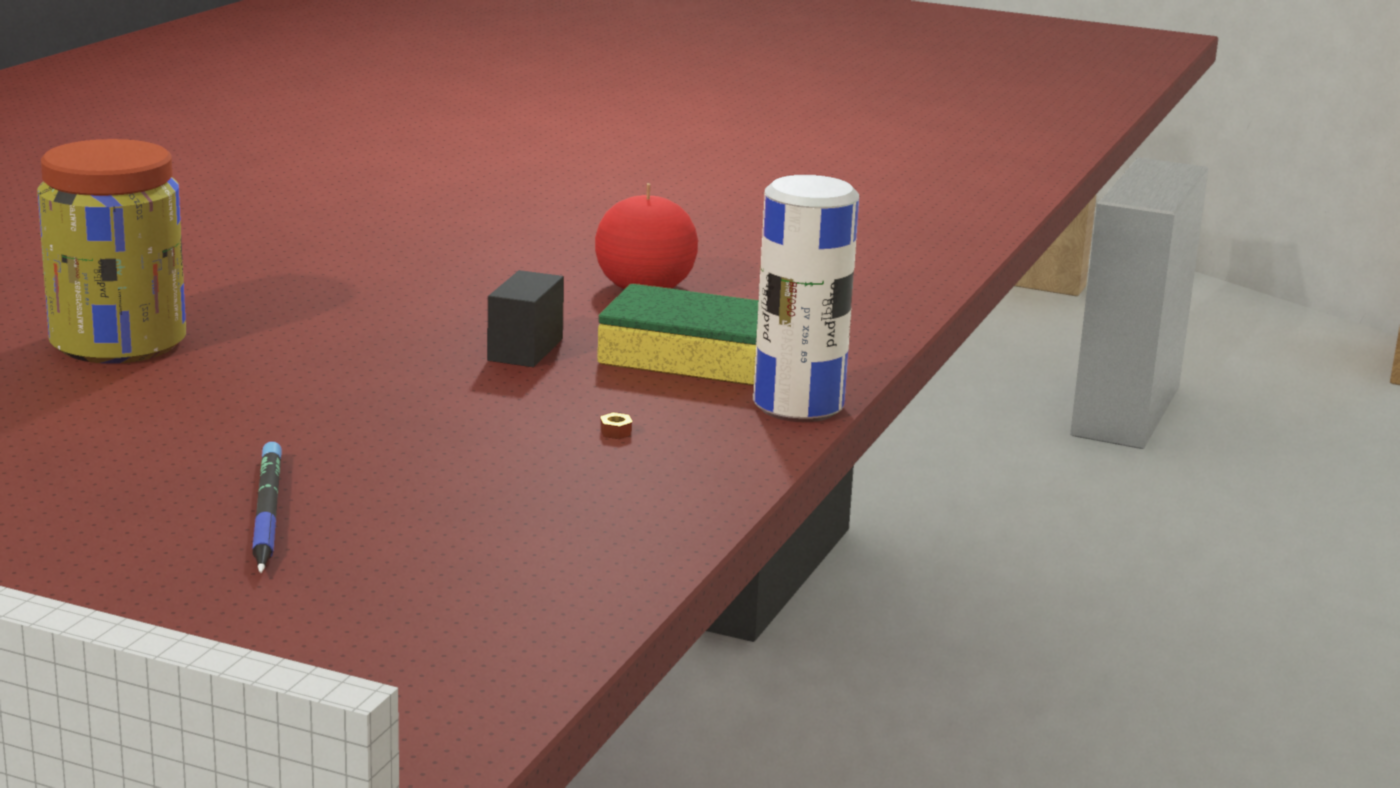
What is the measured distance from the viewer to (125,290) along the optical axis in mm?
1228

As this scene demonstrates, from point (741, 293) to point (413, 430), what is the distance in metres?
0.320

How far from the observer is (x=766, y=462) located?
115.1 centimetres

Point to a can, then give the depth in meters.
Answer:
(805,297), 1.175 meters

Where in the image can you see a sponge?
(680, 334)

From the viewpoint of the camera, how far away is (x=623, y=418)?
3.874ft

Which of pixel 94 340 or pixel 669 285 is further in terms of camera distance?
pixel 669 285

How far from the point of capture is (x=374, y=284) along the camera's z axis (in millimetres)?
1402

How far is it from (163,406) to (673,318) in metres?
0.303

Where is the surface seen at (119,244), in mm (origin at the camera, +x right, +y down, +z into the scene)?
(-336, -87, 1217)

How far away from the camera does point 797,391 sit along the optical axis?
1.195 metres

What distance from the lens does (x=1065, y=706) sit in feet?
9.060

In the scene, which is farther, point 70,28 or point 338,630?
point 70,28

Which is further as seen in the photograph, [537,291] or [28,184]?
[28,184]

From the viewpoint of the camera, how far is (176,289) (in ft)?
4.123

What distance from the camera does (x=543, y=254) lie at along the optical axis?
1.477 m

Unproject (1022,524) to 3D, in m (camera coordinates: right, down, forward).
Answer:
(0.505, 0.204, 3.286)

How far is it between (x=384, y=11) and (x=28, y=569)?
4.358 ft

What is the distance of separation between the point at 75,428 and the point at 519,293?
27.2 centimetres
